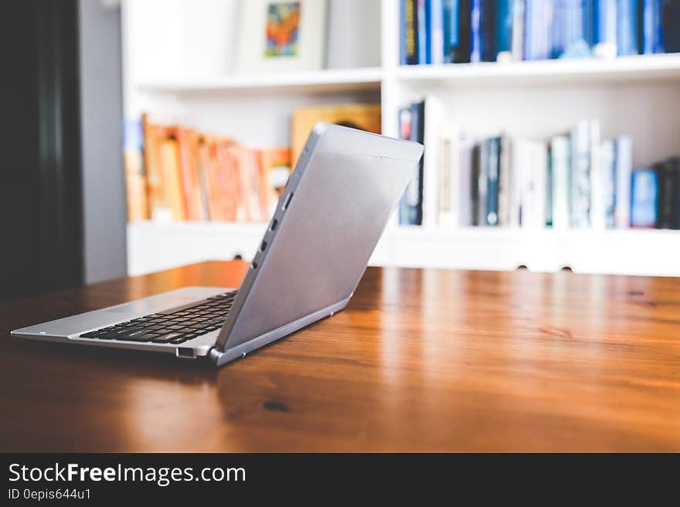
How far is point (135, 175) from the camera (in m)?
2.207
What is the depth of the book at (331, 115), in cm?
226.0
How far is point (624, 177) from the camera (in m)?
1.908
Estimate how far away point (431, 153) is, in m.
1.971
